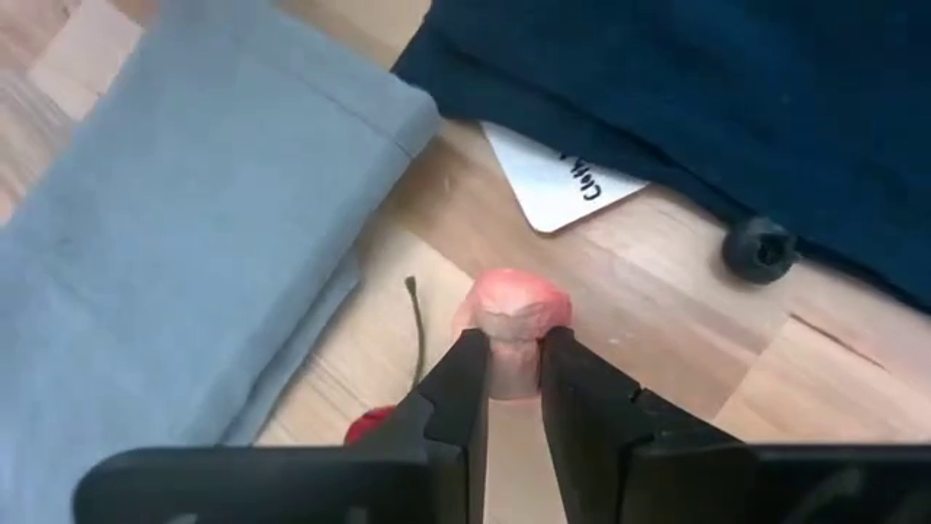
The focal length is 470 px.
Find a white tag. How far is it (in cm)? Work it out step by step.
Location: (563, 188)
Edges: (534, 229), (563, 154)
Apparent size = √((563 - 534)² + (229 - 154)²) = 80 px
Physical size ≈ 2.2 cm
Depth = focal length · physical size / apparent size = 470 · 2.2 / 80 = 12.9 cm
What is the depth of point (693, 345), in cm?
11.2
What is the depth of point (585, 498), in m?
0.073
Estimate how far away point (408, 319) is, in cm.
13.0
